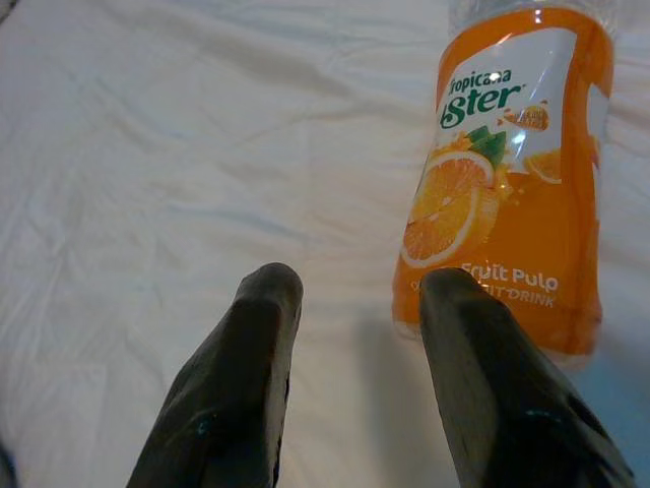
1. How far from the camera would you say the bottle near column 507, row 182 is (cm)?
Seen from the camera, the bottle near column 507, row 182 lies at a depth of 11.3 centimeters.
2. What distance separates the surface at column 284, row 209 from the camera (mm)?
The surface at column 284, row 209 sits 208 millimeters from the camera.
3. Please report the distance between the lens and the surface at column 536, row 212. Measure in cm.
The camera sees the surface at column 536, row 212 at a depth of 11.0 centimeters.
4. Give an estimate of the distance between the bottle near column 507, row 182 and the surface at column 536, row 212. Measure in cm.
The direct distance between the bottle near column 507, row 182 and the surface at column 536, row 212 works out to 1.1 centimeters.
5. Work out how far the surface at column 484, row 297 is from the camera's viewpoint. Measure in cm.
From the viewpoint of this photo, the surface at column 484, row 297 is 8.2 centimeters away.
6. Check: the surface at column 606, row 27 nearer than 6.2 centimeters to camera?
Nope.
